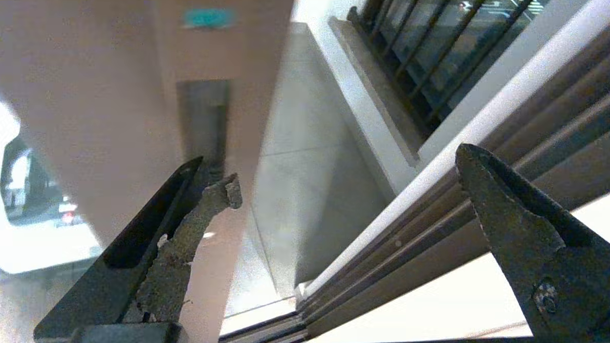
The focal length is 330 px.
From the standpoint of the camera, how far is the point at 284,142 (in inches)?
58.48

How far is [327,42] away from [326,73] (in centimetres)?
15.6

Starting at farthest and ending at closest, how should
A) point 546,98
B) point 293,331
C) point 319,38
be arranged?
point 319,38 > point 293,331 > point 546,98

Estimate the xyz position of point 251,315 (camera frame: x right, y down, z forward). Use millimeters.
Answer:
(-182, 489, 1127)

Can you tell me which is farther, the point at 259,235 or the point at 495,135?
the point at 259,235

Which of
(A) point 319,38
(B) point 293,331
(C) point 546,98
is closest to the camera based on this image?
(C) point 546,98

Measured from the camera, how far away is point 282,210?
1.338 metres

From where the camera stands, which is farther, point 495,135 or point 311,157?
point 311,157

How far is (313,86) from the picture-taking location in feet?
5.533

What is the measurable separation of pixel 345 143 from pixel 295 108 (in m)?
0.294

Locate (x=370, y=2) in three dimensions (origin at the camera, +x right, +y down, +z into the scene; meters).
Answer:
(0.307, -0.785, 1.528)

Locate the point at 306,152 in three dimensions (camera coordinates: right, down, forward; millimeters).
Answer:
(10, -85, 1496)

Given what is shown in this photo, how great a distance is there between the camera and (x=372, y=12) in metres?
1.550

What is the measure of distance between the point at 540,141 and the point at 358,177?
46.19 inches

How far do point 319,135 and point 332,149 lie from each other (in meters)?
0.091

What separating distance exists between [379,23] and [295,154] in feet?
2.416

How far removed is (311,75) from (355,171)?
570 millimetres

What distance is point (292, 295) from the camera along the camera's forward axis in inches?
47.26

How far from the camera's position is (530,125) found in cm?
33.8

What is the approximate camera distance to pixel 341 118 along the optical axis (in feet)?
5.391

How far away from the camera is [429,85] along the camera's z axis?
4.453 feet

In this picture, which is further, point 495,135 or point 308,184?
point 308,184

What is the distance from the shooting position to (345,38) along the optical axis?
5.035ft
